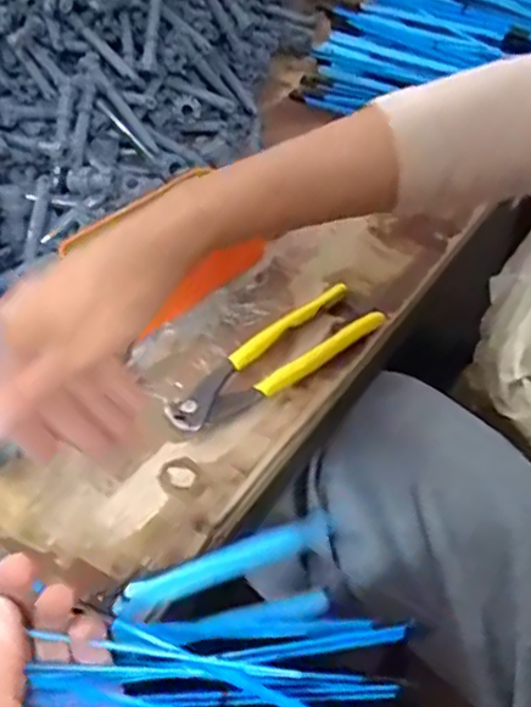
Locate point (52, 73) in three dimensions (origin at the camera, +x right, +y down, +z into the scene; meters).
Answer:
(-0.173, -0.228, 0.605)

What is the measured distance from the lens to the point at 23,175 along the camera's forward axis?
0.587m

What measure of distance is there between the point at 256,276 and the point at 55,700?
0.334 meters

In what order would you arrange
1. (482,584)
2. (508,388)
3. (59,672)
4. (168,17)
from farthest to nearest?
(168,17) → (508,388) → (482,584) → (59,672)

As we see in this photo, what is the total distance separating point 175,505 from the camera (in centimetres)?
44.5

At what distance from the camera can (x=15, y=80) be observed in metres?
0.605

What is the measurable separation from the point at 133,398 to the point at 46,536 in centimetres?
9.8

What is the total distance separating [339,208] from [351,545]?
0.304 m

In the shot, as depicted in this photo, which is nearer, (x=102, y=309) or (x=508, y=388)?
(x=102, y=309)

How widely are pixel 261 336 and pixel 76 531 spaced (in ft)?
0.571

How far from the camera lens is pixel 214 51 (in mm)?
649

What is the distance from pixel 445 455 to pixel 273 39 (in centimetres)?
42.7

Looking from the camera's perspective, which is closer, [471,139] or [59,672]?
[59,672]

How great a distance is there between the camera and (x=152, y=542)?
1.404 feet

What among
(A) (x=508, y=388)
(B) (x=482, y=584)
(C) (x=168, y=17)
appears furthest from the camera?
(C) (x=168, y=17)

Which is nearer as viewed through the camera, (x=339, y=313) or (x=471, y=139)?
(x=471, y=139)

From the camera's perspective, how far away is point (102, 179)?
559 mm

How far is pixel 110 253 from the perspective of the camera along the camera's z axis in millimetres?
336

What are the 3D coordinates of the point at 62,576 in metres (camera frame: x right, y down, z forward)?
(-0.114, 0.125, 0.417)

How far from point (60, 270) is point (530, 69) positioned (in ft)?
0.759

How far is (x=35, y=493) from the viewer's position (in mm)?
451

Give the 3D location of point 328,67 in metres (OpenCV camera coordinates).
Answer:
(0.057, -0.262, 0.676)

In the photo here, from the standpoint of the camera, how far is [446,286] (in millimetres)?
1105
